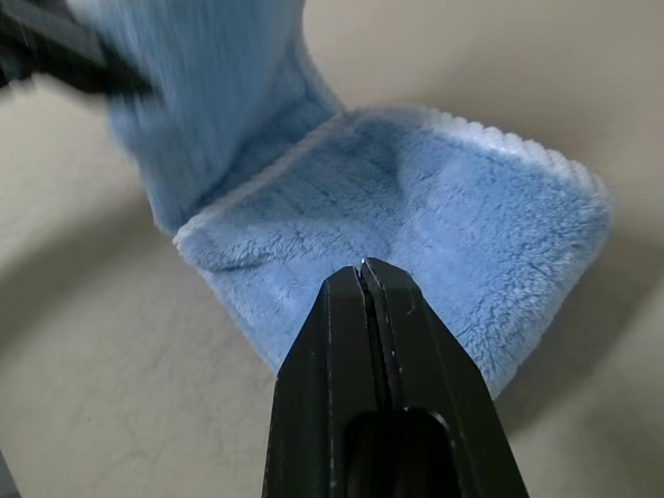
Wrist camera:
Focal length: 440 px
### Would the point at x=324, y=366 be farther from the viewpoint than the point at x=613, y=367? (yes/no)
no

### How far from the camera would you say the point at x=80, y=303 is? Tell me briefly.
23.7cm from the camera.

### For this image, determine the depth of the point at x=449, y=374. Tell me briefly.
6.4cm, roughly.

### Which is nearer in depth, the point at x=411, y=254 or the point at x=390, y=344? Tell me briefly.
Should be the point at x=390, y=344.

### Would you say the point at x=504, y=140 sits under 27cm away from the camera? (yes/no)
yes

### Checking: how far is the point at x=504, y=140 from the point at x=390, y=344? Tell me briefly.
I get 11.2cm.

